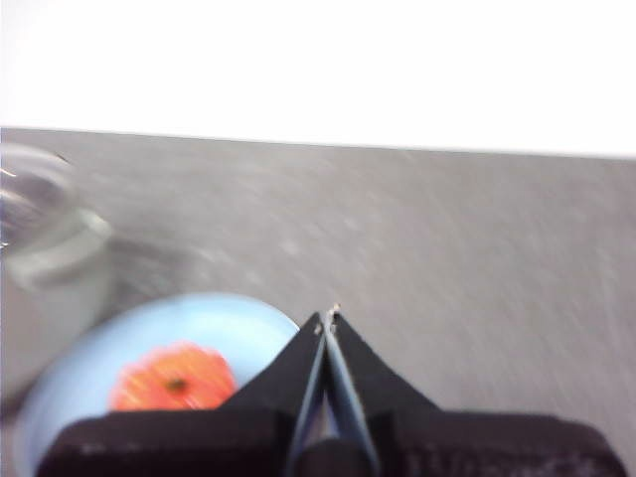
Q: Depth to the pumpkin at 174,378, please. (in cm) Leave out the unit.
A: 28.2
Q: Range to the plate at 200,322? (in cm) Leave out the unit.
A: 39.4
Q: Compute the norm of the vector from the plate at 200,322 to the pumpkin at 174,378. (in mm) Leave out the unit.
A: 113
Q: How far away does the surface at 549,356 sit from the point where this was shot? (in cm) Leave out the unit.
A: 36.1
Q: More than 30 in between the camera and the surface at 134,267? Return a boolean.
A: false
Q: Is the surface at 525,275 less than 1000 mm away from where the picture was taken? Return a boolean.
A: true
